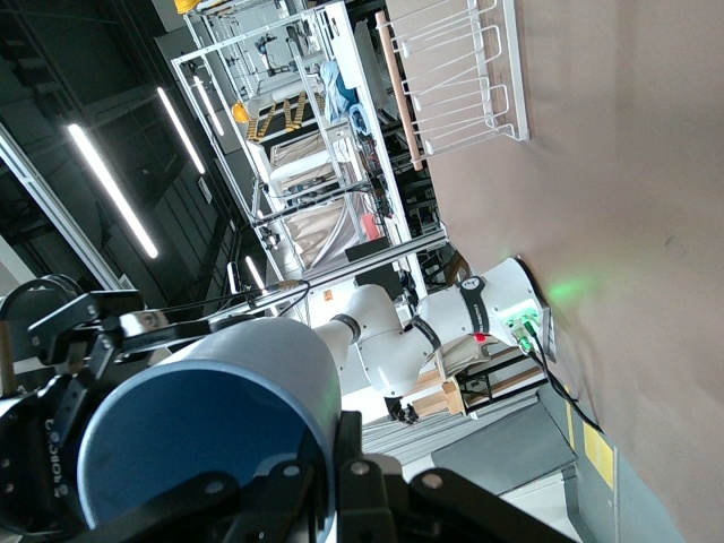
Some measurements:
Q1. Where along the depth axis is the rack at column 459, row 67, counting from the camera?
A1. It's 873 millimetres away.

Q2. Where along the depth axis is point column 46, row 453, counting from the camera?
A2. It's 234 millimetres away.

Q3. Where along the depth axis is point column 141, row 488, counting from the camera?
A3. It's 156 millimetres away.

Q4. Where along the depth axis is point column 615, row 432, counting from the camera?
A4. It's 814 millimetres away.

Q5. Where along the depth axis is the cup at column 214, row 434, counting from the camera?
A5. It's 188 millimetres away.

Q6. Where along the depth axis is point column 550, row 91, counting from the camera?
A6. It's 621 millimetres away.

